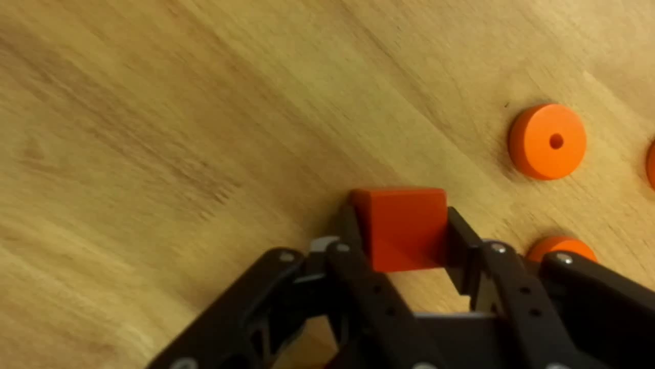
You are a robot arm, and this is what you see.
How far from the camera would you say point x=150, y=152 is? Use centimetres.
About 15.6 cm from the camera.
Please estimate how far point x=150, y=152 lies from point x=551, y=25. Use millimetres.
That's roughly 199 mm.
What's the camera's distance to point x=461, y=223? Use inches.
5.8 in, roughly.
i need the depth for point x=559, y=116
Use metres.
Roughly 0.179 m.
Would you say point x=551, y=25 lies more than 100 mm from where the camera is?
Yes.
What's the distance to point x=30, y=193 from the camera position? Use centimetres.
About 14.9 cm.
